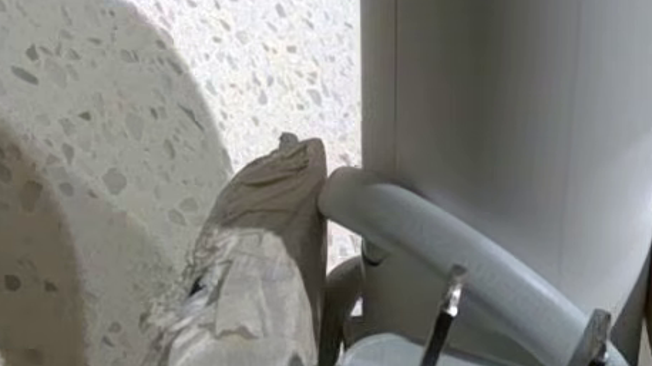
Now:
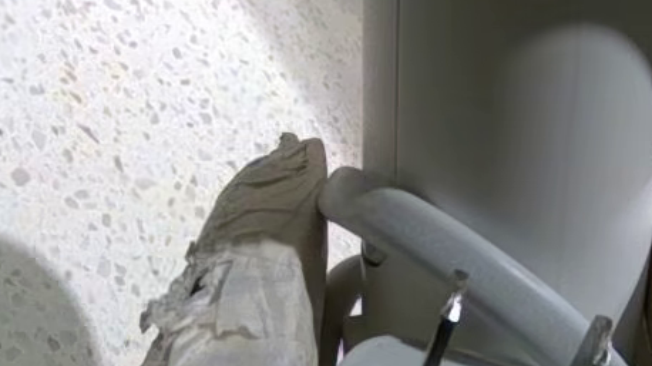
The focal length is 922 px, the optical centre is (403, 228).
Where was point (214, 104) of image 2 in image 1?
[323, 80]
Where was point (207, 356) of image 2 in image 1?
on the gripper
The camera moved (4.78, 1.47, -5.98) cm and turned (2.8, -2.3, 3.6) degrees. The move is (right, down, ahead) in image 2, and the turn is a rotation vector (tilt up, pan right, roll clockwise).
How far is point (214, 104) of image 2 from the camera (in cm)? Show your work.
Match in image 1: (323, 80)
Lens distortion: small
Corrected for the turn = (323, 80) rotated by (-2.8, 2.3, -3.6) degrees = (353, 130)
Parallax in x = 353 - 214 = 139 px
Pixels from centre = 353 - 403 = -50 px
Depth = (focal length * move right - pixels from centre * move ahead) / parallax = (922 * 4.78 - (-50) * (-5.98)) / 139 = (4407.16 - 299) / 139 = 4108.16 / 139 = 29.6 cm
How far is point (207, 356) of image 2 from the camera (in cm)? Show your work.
Match in image 1: it moves with the camera, so can't triangulate
Depth ≈ 8.5 cm
